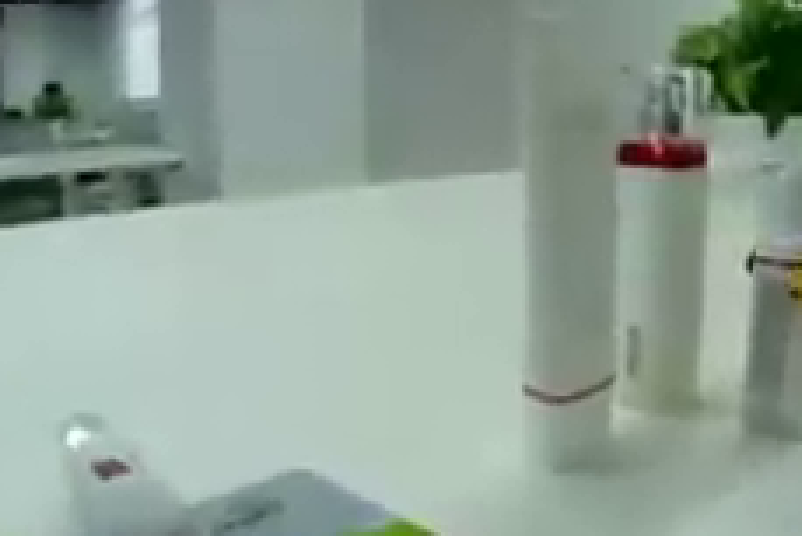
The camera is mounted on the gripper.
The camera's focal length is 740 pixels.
Query: From this camera angle, which side of the tall white tube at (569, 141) should you search to find the plant: left or right?
Result: right
Query: From the camera's view, the space between the tall white tube and the plant lies on which side of the tall white tube, left or right?
Result: right
Query: If the camera were focused on the tall white tube, would switching to the plant mean focusing farther away?
Result: yes
Query: When a scanner sweeps this picture from top to bottom, does it reach the tall white tube later than the plant?
Result: yes
Query: Suppose a depth-based mist overlay is applied to the picture. Which of the plant or the tall white tube would be hidden less by the mist?
Result: the tall white tube
